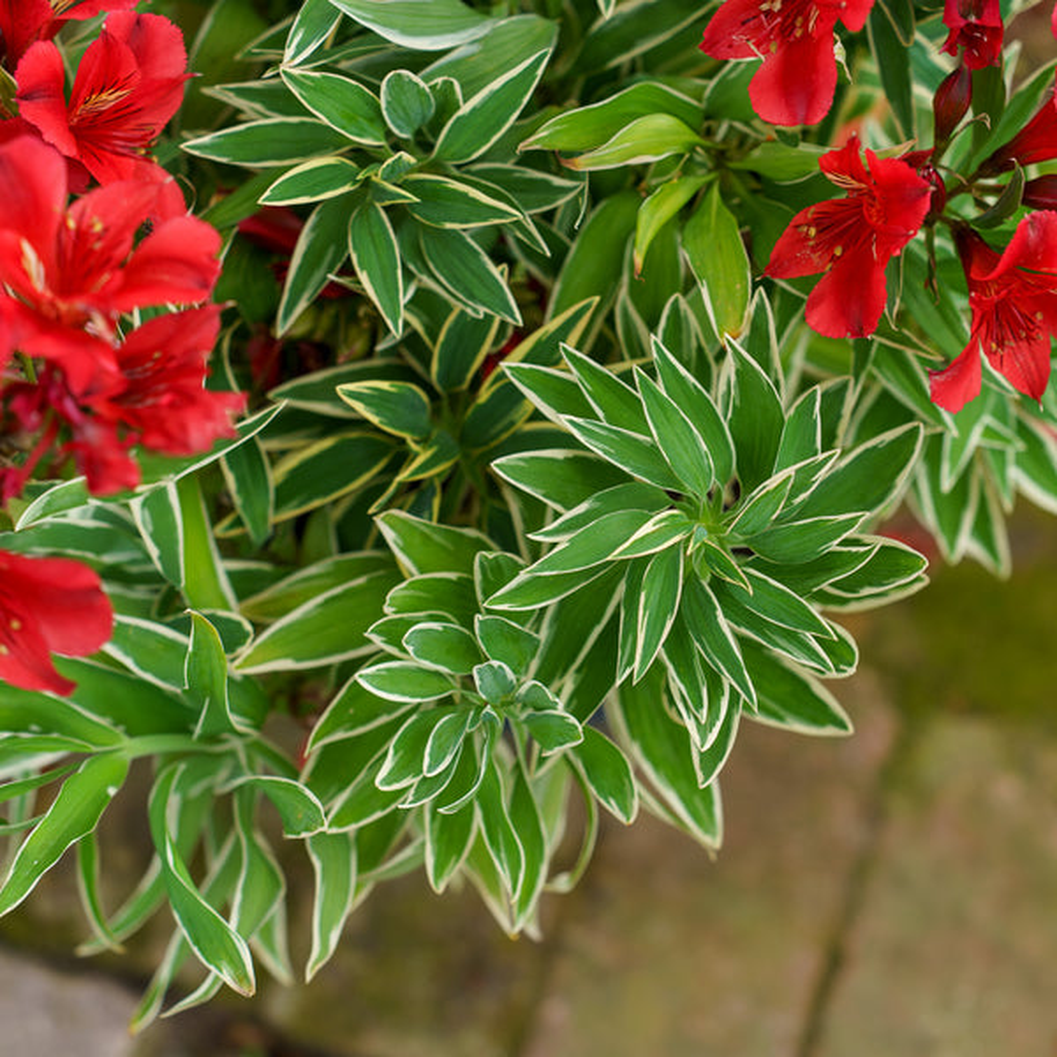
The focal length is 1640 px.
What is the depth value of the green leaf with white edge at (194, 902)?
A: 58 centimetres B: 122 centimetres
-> A: 58 centimetres
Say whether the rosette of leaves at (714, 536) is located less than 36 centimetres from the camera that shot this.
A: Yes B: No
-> B: No
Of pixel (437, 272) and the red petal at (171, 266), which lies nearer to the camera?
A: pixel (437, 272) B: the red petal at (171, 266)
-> B: the red petal at (171, 266)
